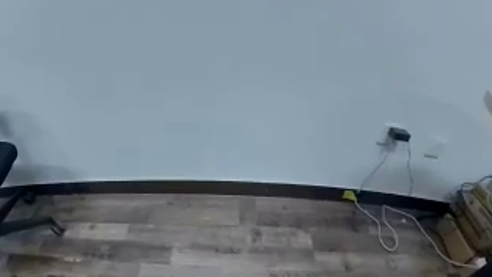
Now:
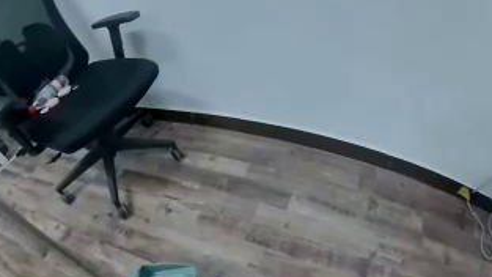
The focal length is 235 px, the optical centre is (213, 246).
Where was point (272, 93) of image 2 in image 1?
[134, 151]
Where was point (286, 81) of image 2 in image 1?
[143, 136]
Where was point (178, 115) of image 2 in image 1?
[55, 188]
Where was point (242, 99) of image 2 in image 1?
[110, 162]
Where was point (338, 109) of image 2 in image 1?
[200, 152]
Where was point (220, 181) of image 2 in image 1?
[101, 249]
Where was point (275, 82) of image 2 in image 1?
[134, 140]
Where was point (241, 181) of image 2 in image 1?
[122, 245]
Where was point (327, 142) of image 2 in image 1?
[201, 185]
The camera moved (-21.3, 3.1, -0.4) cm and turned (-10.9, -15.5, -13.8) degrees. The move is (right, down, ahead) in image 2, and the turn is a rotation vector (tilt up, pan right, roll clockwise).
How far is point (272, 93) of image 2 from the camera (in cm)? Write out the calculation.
In image 1: (134, 151)
Lens distortion: too large to triangulate
Estimated depth ≈ 89.3 cm
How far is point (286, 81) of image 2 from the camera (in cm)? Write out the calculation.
In image 1: (143, 136)
Lens distortion: too large to triangulate
Estimated depth ≈ 81.6 cm
